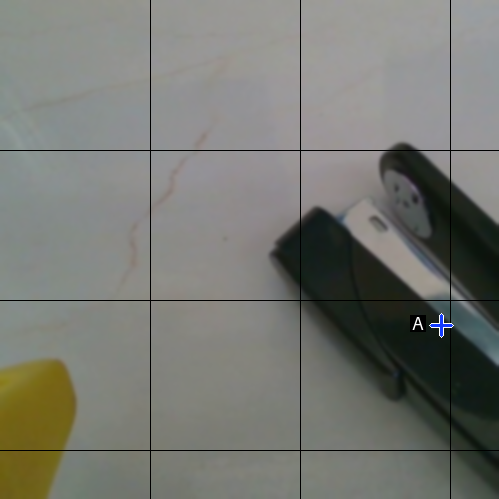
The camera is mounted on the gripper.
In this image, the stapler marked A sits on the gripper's right.
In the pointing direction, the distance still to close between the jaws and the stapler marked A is 1.5 inches.
